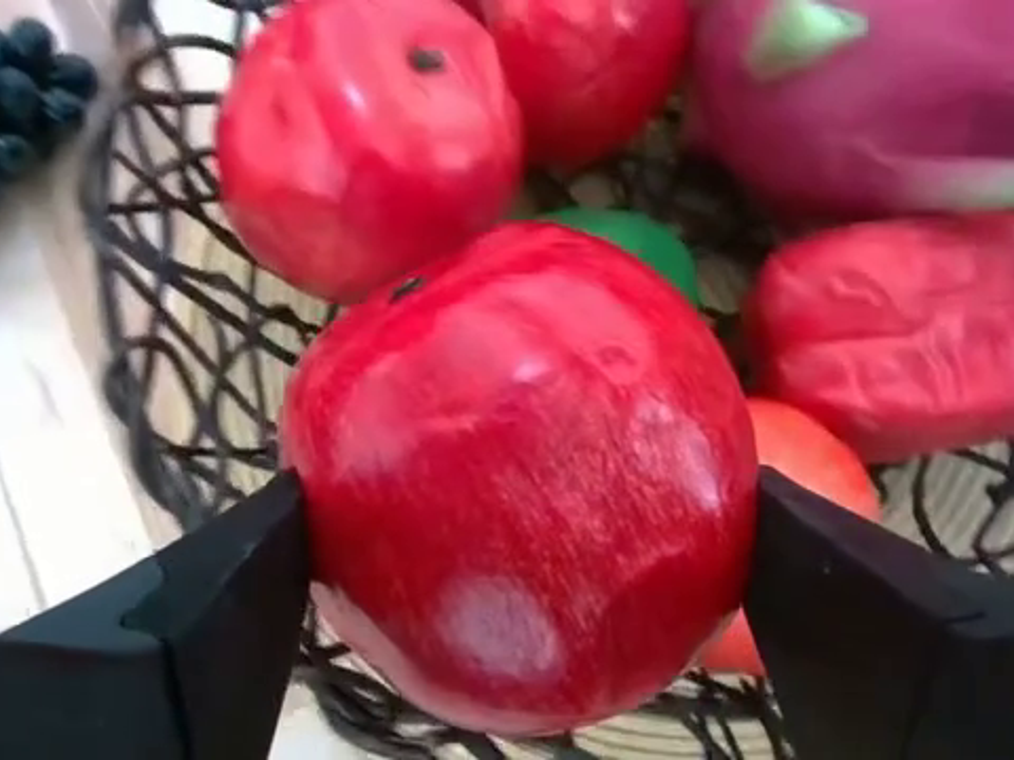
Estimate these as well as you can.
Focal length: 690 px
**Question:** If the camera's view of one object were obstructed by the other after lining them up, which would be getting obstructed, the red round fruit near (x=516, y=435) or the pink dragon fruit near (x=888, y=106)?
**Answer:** The pink dragon fruit

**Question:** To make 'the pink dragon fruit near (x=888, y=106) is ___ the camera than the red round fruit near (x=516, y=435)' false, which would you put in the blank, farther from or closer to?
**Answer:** Closer to

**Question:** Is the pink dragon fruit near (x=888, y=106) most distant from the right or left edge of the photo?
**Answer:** Left

